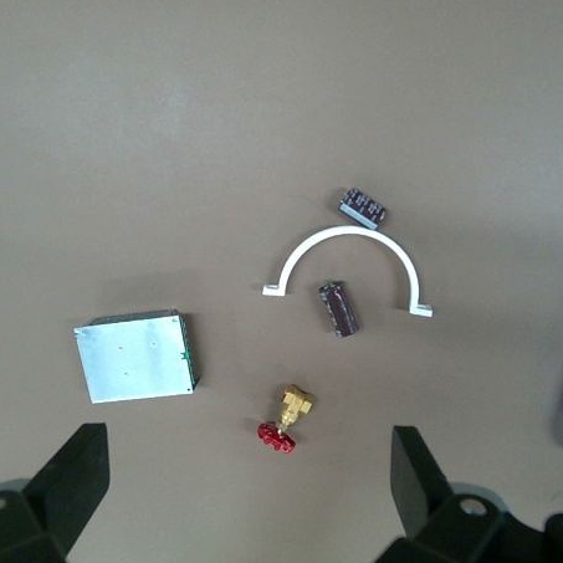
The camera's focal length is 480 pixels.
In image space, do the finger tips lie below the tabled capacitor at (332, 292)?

yes

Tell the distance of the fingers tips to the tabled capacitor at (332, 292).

40cm

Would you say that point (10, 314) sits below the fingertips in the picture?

no

